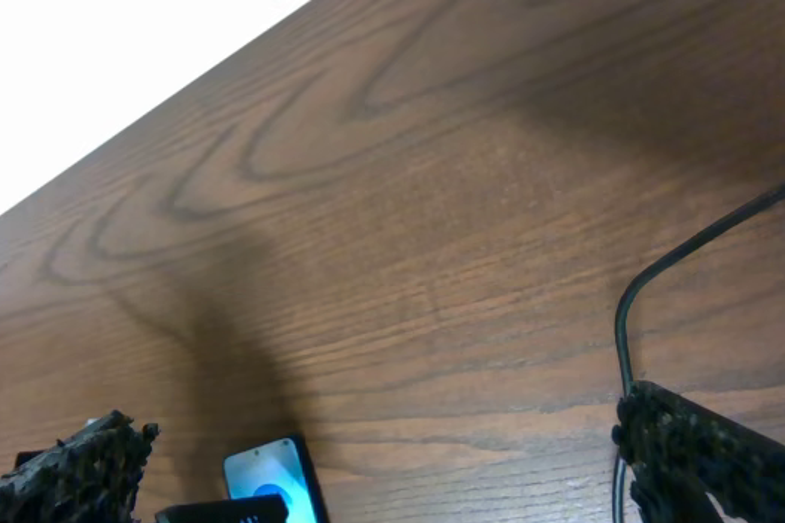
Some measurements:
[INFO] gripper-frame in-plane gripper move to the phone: left 6.6 cm and down 19.8 cm
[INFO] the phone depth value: 33.7 cm
